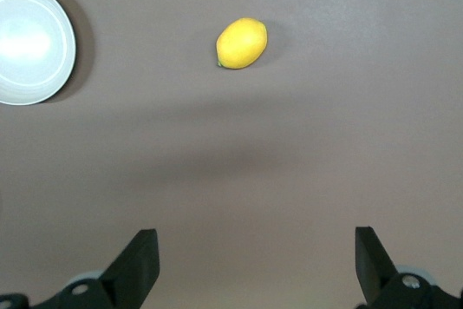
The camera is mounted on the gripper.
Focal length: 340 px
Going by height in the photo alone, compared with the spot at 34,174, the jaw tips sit lower.
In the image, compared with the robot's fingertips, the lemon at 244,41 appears higher.
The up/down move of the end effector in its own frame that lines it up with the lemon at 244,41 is 120mm up.
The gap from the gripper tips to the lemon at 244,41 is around 351mm.
